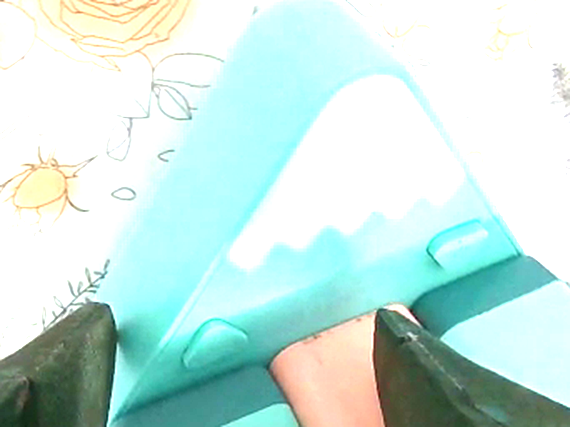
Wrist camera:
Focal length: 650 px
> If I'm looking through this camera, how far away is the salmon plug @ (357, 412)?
146 mm.
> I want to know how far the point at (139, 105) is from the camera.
155 mm.
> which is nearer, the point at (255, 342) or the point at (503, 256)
The point at (255, 342).
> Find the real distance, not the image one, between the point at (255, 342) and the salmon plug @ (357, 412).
28 mm.
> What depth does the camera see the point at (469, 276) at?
173 mm.
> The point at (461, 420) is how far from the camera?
86 mm.
